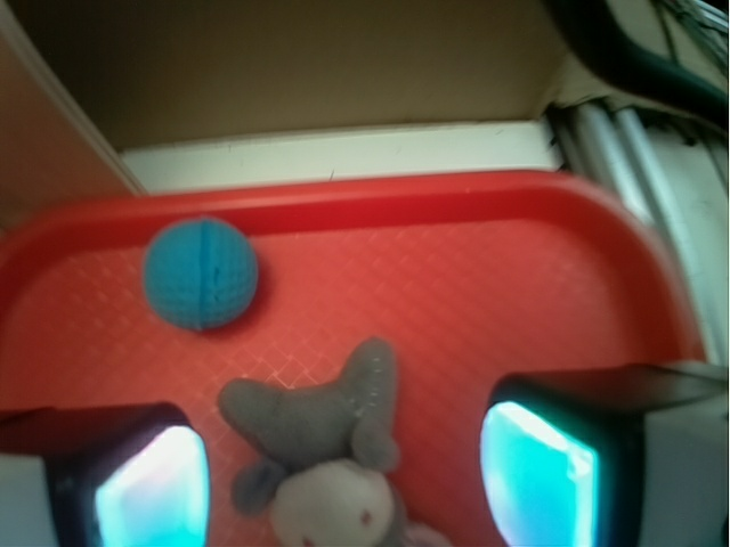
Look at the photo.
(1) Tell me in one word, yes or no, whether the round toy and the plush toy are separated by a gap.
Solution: Yes
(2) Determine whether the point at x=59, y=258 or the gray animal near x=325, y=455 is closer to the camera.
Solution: The gray animal near x=325, y=455
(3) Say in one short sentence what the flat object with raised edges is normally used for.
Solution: It is normally used for holding or carrying things.
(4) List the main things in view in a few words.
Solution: Blue ball, gray stuffed toy, red tray, gripper fingers.
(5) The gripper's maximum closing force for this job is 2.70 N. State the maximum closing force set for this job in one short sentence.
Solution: The maximum closing force is 2.70 N.
